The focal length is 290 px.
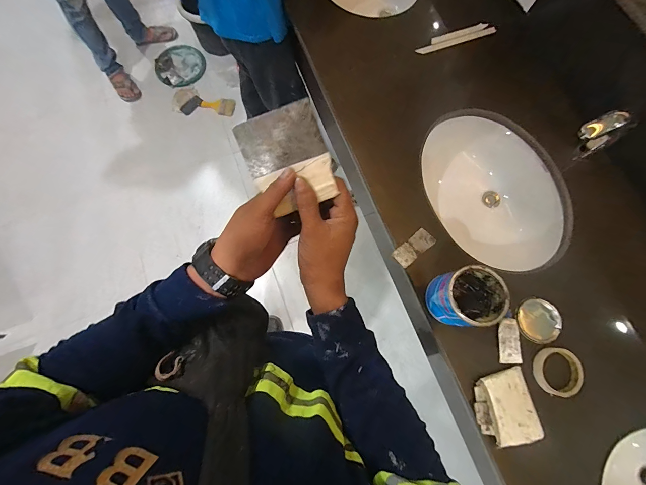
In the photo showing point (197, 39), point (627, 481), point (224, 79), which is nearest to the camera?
point (627, 481)

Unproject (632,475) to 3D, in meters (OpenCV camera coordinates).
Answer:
(0.788, 0.594, 0.742)

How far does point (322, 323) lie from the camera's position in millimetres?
332

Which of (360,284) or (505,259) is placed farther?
(360,284)

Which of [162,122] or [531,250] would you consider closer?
[531,250]

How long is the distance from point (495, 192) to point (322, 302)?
0.828m

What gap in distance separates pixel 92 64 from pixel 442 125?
6.460 ft

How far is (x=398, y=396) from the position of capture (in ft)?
1.124

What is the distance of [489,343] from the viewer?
2.013 ft

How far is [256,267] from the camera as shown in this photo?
1.107 feet

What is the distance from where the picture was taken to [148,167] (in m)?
1.872

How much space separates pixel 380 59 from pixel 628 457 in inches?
49.26

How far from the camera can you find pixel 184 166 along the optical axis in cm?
188.9

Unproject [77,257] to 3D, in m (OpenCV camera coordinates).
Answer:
(-1.386, 0.084, 1.646)

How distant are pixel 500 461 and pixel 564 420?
0.276 m

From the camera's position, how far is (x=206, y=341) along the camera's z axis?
12.74 inches

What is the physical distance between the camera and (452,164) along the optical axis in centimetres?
90.2

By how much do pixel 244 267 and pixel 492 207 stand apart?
2.844ft

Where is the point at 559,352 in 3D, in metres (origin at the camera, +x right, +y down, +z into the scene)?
(0.502, 0.233, 0.618)

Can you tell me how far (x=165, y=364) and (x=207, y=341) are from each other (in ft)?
0.181

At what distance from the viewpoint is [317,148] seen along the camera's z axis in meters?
0.318

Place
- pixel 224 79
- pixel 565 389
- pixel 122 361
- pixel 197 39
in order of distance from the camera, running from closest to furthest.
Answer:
pixel 122 361 < pixel 565 389 < pixel 224 79 < pixel 197 39

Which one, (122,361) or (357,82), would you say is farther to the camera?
(357,82)
